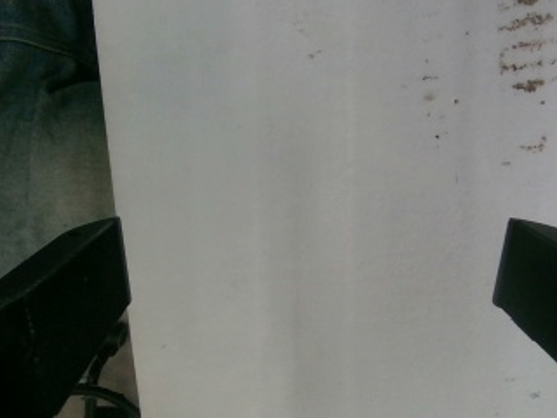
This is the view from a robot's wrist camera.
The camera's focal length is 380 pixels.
d(the surface at (127, 230), the surface at (434, 80)) (millimeters) = 194
sensor-to-surface at (296, 401) distance (millimeters) = 228
the surface at (127, 230) depth estimate (millimeters) = 221
the surface at (460, 54) ↔ the surface at (296, 401) distance (millimeters) = 221
